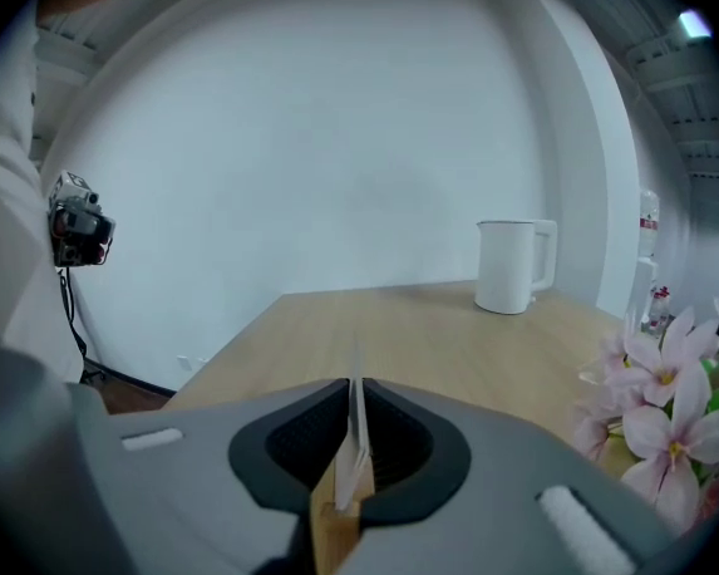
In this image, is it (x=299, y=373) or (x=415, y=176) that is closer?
(x=299, y=373)

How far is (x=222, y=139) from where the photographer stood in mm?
531

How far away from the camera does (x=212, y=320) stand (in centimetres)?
75.6

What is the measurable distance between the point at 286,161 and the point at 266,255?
354mm

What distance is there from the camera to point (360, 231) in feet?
2.13

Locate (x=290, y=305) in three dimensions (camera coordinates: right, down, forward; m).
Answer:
(-0.220, 0.058, 0.580)

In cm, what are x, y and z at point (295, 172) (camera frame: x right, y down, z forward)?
(-22.3, -40.5, 58.7)

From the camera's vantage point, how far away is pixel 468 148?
1.830ft

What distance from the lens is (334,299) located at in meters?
0.61

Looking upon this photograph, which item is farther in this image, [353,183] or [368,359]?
[353,183]

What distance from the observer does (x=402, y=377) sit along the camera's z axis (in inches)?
10.26

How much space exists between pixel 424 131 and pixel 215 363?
0.90 meters

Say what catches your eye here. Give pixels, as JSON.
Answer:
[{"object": "card", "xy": [356, 408]}]

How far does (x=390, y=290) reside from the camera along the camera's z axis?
2.132ft

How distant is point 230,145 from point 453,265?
0.99m

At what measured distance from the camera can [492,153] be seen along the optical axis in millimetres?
558

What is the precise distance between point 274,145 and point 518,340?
908 millimetres
